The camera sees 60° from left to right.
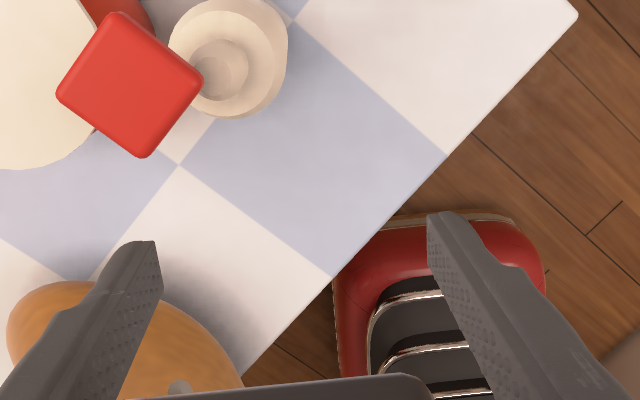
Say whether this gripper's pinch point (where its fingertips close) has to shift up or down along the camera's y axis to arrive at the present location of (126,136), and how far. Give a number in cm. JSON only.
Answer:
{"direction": "up", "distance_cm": 4.4}

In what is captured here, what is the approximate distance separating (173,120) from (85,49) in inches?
1.79

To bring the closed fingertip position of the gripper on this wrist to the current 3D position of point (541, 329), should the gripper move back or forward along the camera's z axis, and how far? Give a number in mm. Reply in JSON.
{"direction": "back", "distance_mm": 62}

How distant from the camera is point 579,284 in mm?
1408

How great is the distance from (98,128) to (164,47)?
4.6cm

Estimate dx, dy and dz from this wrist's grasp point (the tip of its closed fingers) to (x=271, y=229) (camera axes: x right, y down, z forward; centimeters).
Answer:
(-3.8, 1.2, 35.5)

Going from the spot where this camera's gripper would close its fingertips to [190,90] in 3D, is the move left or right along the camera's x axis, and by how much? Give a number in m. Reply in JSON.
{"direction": "left", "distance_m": 0.048}

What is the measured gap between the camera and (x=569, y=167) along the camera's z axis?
1.296 m

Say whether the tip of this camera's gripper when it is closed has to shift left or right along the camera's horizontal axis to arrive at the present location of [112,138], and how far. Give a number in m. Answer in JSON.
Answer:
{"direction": "left", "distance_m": 0.084}

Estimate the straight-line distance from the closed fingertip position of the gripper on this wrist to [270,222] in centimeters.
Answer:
35.5

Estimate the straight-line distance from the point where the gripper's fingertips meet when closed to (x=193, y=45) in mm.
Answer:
167

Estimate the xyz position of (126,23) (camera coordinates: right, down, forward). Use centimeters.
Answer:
(-8.0, -7.3, 22.8)

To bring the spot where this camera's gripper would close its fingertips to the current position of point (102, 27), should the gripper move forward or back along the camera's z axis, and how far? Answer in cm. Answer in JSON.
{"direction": "forward", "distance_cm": 6.0}

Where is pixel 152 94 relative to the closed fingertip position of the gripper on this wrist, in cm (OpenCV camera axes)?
(-6.4, -6.1, 6.9)

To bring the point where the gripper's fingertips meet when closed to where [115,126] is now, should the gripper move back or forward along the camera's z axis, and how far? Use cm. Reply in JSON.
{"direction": "forward", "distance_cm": 7.3}

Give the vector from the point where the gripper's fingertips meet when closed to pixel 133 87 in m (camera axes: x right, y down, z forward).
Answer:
(-0.072, -0.064, 0.068)

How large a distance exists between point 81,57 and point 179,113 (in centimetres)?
4.5

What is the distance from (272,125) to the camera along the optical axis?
48.8 centimetres

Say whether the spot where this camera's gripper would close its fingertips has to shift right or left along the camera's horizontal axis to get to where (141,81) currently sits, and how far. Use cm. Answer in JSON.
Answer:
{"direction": "left", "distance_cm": 6.8}

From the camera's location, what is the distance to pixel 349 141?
497 millimetres
